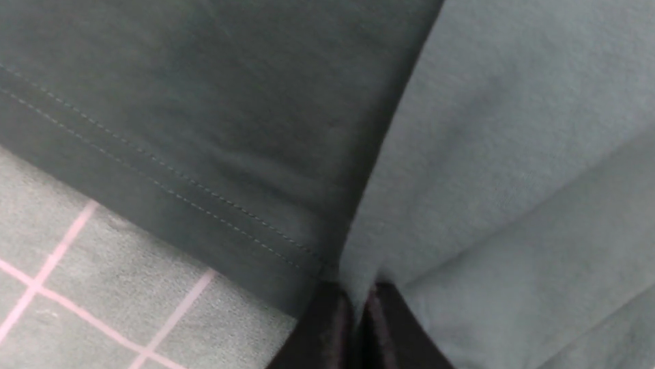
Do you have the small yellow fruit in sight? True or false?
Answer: False.
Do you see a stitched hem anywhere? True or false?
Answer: True.
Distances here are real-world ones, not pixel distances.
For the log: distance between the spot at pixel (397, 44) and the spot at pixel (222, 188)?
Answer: 6.3 centimetres.
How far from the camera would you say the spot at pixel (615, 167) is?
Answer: 16.0 centimetres.
